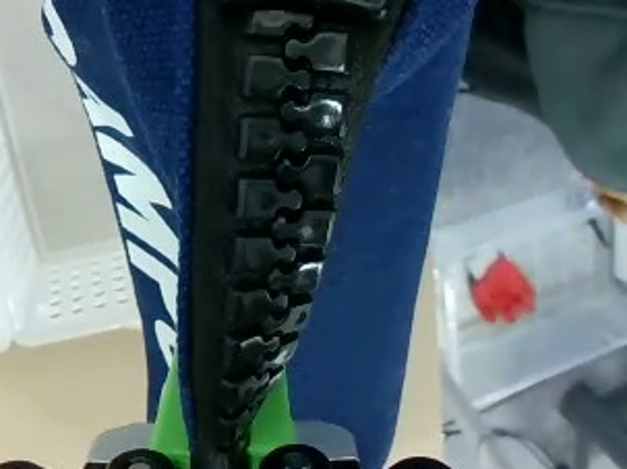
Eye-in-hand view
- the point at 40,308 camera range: 15 inches
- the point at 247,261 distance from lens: 4 inches
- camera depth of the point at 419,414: 21 inches
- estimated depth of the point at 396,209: 5 inches
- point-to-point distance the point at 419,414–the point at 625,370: 56 inches
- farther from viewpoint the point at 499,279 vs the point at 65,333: the point at 499,279
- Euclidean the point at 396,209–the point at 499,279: 61 inches
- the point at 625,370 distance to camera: 69 inches
